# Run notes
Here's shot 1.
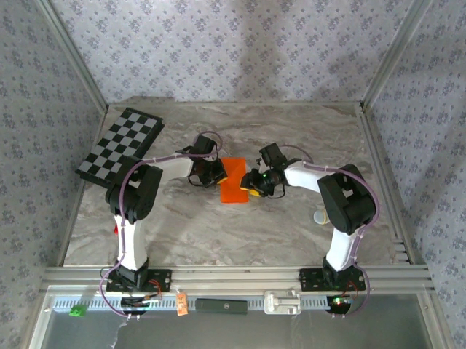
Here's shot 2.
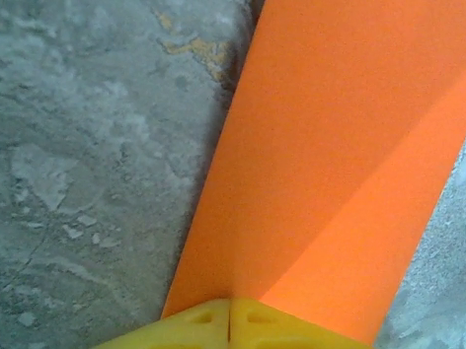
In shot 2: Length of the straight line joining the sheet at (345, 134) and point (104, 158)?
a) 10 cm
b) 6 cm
b) 6 cm
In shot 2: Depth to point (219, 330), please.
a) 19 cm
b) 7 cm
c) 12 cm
b) 7 cm
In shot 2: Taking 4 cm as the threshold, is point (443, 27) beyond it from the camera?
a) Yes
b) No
a) Yes
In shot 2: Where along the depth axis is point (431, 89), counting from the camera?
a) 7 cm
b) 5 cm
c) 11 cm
c) 11 cm
